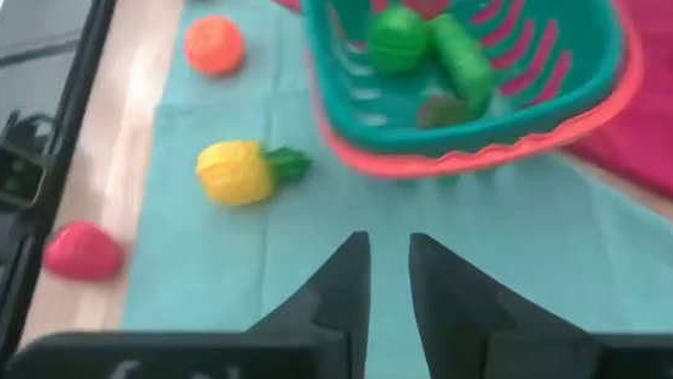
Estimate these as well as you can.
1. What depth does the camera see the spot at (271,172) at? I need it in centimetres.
The spot at (271,172) sits 29.2 centimetres from the camera.
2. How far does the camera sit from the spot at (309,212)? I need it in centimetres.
The z-distance from the camera to the spot at (309,212) is 29.6 centimetres.
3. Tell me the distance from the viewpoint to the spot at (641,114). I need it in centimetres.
From the lens, the spot at (641,114) is about 26.3 centimetres away.
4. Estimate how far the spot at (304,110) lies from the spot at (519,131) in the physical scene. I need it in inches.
Straight-line distance, the spot at (519,131) to the spot at (304,110): 7.5 inches.
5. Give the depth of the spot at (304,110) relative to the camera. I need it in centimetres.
The range from the camera to the spot at (304,110) is 33.5 centimetres.
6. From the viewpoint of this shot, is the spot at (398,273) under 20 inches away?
yep
